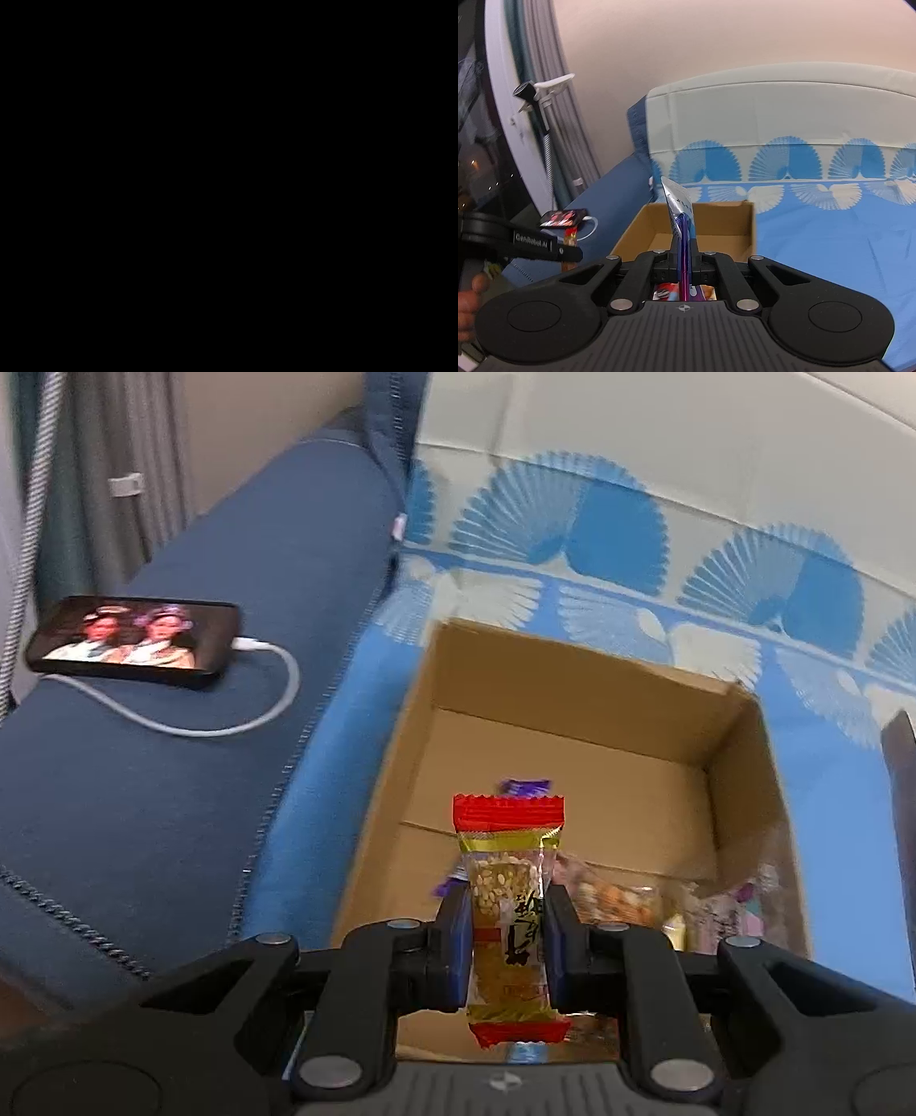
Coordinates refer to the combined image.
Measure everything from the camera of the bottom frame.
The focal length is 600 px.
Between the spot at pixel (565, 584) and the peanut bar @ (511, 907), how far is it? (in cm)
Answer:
64.5 cm
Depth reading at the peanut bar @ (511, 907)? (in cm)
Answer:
14.1 cm
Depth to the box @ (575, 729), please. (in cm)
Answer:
54.0 cm
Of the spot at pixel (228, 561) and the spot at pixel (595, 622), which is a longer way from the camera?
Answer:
the spot at pixel (595, 622)
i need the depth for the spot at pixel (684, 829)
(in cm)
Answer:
48.8 cm
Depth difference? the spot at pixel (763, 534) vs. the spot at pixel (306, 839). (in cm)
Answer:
16.8 cm
